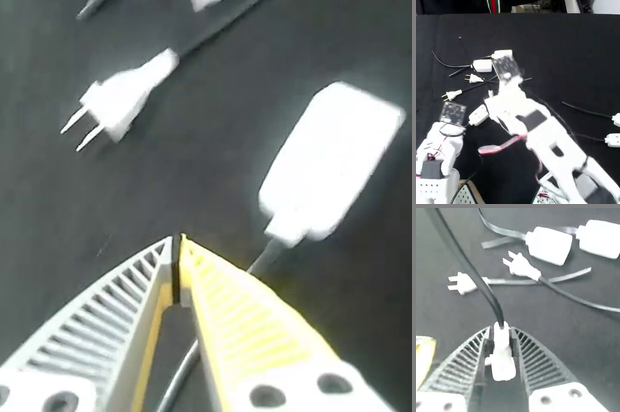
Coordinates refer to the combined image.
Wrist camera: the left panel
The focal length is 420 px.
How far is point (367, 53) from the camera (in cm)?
18.1
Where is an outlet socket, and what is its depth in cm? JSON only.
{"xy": [332, 162], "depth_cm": 15.0}
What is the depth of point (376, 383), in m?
0.141
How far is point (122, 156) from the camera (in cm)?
18.9
